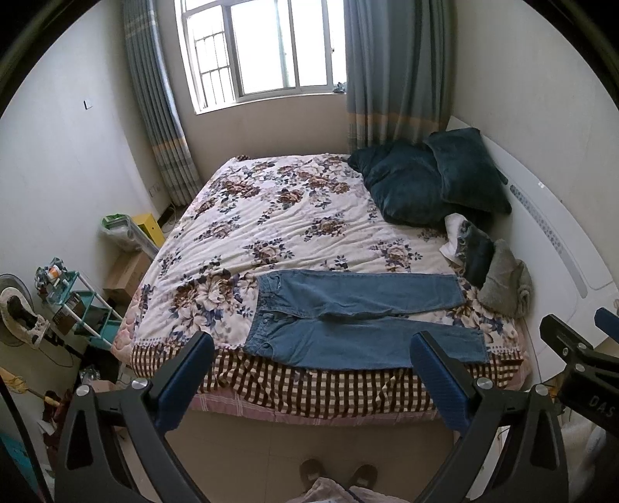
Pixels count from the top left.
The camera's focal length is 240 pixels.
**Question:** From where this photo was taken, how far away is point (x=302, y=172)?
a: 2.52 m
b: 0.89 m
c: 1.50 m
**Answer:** c

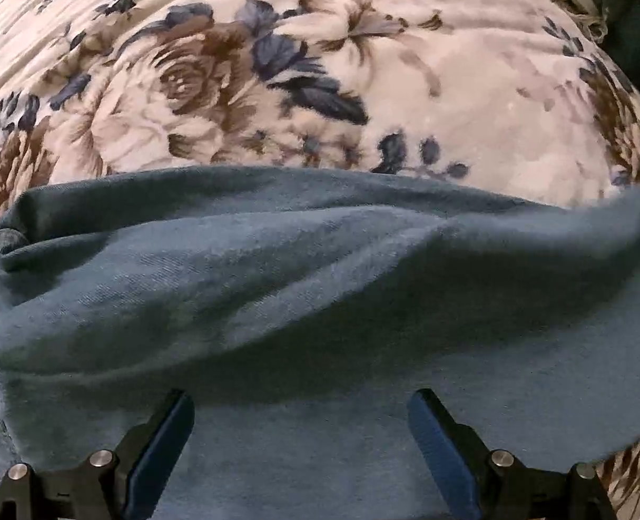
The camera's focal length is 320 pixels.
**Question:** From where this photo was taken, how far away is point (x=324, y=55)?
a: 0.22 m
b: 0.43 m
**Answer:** a

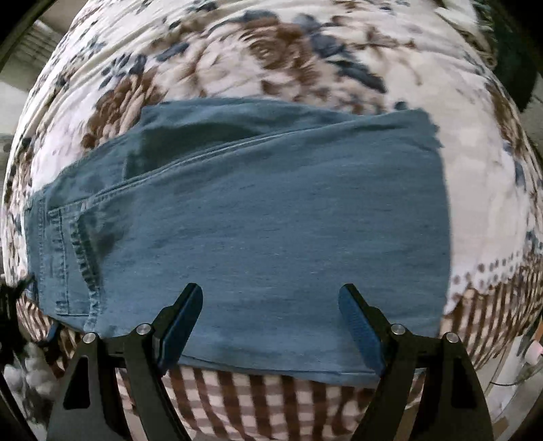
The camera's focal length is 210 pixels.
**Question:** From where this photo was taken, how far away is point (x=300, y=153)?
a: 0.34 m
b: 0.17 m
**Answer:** b

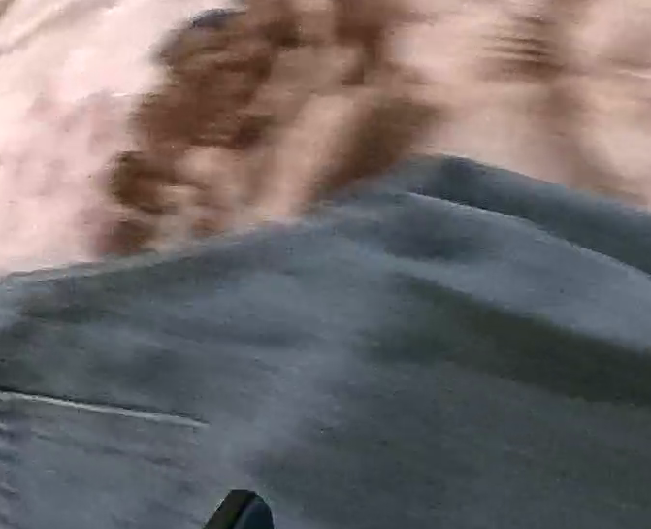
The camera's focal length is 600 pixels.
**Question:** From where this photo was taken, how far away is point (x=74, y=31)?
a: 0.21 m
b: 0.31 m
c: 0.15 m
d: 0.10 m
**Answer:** b

